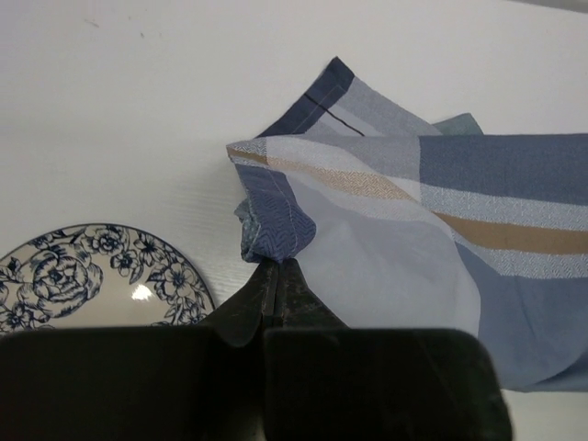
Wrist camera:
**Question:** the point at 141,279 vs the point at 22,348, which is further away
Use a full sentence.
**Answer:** Comparing the point at 141,279 with the point at 22,348, the object at greater depth is the point at 141,279.

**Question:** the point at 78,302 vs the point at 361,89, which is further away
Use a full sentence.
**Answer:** Comparing the point at 78,302 with the point at 361,89, the object at greater depth is the point at 361,89.

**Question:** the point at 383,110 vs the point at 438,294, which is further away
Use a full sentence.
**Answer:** Comparing the point at 383,110 with the point at 438,294, the object at greater depth is the point at 383,110.

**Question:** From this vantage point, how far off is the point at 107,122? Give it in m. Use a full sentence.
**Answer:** Relative to the camera, the point at 107,122 sits at a depth of 0.357 m.

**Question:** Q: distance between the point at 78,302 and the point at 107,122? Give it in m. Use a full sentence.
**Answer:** The vector from the point at 78,302 to the point at 107,122 has a length of 0.177 m.

